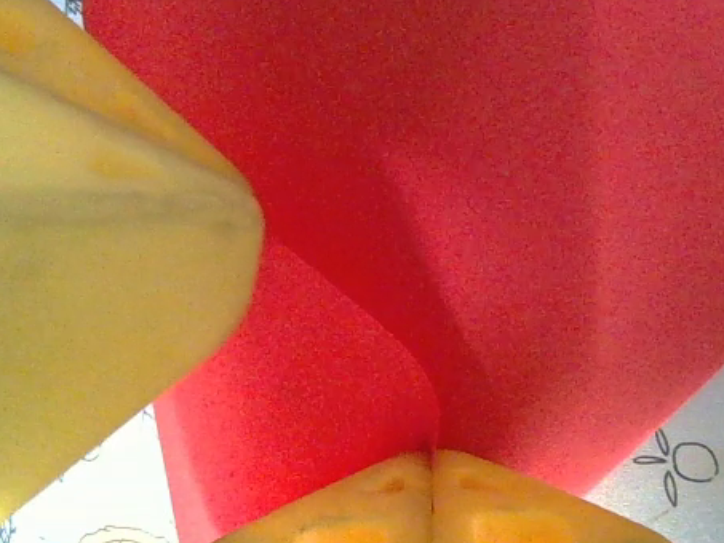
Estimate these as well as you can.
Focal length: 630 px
Question: Where in the image can you see any sheet?
Answer: (579, 152)

Question: Please report the distance between the lens and the spot at pixel (416, 83). In cm, please. Number only.
Answer: 8.2

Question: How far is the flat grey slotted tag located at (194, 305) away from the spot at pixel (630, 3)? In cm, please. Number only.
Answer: Not in view

